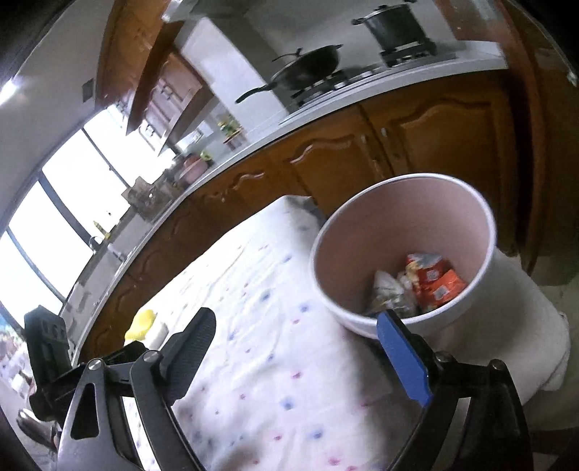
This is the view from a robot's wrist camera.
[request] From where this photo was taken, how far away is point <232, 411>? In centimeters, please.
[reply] ~18 cm
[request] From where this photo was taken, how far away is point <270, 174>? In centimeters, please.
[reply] ~91 cm
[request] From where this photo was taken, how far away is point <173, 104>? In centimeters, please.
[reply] ~109 cm
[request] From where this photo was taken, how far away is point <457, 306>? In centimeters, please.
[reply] ~12 cm
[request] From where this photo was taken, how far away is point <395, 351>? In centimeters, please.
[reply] ~9 cm
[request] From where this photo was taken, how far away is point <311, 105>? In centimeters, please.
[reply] ~67 cm
